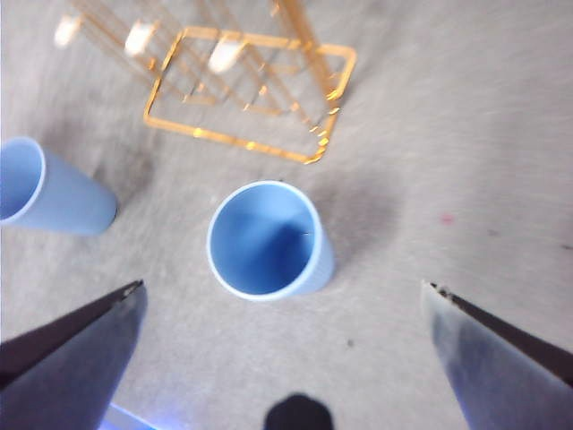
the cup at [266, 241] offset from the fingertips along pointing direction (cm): 20
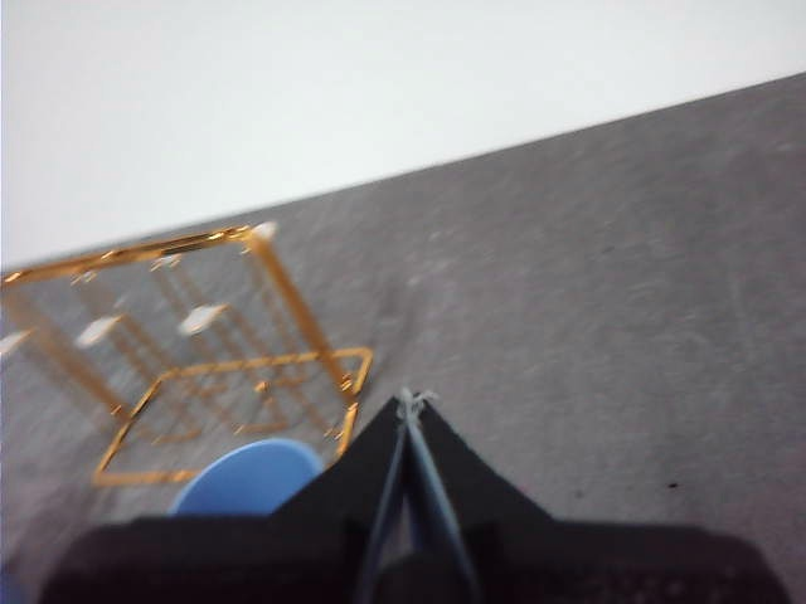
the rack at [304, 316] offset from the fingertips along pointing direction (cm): 26
